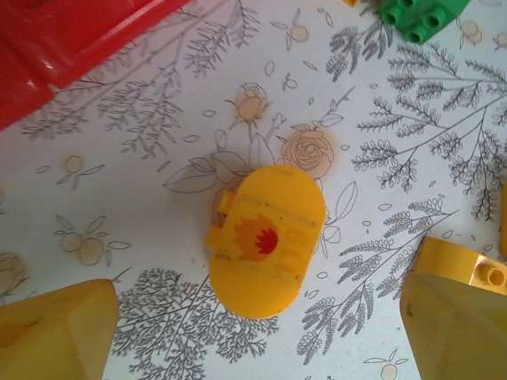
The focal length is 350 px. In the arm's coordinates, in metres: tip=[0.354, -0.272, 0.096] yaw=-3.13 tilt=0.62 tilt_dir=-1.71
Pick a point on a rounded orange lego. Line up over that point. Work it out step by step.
Rounded orange lego: pixel (267, 240)
Where the gripper would land: (246, 272)
Offset right in the image: about 0.008 m
Offset up in the image: about 0.013 m
Image right, in the arm's axes = (cos(yaw), sin(yaw)) = (cos(-3.13), sin(-3.13)) = (-1.000, -0.012)
Image up, in the arm's axes = (-sin(yaw), cos(yaw)) = (0.012, -1.000)
Move = offset right * image right + offset up * image up = 0.008 * (-1.000, -0.012) + 0.013 * (0.012, -1.000) = (-0.008, -0.013) m
Goal = tip + move = (0.354, -0.272) + (-0.008, -0.013) = (0.346, -0.285) m
Length of the move = sqrt((-0.008)^2 + (-0.013)^2) = 0.015 m
Already lined up (within 0.02 m)? 0.015 < 0.02, so yes
